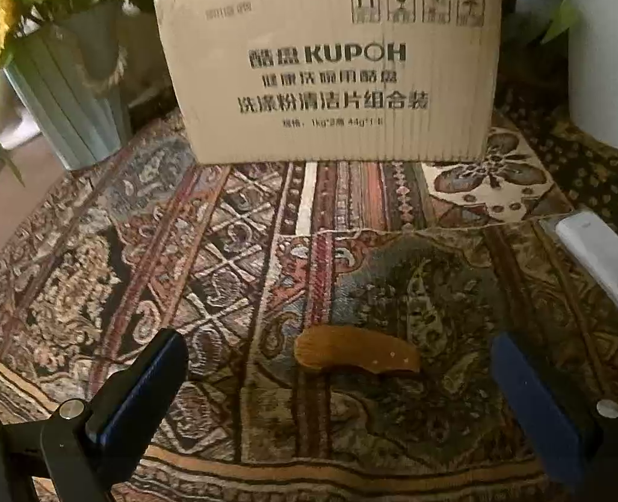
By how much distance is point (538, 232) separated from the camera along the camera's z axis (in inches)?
7.68

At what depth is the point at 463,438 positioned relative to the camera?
12.5cm

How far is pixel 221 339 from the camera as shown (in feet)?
0.580

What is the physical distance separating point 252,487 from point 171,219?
0.617 feet

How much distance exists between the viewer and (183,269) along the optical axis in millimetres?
215

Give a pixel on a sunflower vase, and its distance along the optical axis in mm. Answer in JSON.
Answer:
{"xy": [70, 101], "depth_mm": 285}

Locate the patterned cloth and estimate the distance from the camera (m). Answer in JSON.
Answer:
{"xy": [248, 239], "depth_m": 0.226}

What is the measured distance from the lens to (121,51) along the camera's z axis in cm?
29.6

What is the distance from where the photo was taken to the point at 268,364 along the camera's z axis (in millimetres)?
164

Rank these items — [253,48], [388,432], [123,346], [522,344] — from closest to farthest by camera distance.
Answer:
[522,344] → [388,432] → [123,346] → [253,48]

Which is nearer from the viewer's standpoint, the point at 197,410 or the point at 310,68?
the point at 197,410

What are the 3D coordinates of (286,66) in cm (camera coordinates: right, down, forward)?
(-1.7, -12.0, 22.0)

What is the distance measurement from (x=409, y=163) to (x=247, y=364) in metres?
0.184

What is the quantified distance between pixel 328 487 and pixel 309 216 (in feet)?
0.526

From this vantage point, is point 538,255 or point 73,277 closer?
point 538,255

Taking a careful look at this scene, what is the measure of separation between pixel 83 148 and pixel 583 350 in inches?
17.50

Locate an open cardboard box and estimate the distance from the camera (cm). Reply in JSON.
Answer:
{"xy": [338, 65], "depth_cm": 21.4}

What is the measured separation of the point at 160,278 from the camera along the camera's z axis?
0.212 metres

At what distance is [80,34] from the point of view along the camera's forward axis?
0.807 ft

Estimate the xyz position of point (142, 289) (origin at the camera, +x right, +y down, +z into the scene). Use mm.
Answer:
(-100, 24, 207)
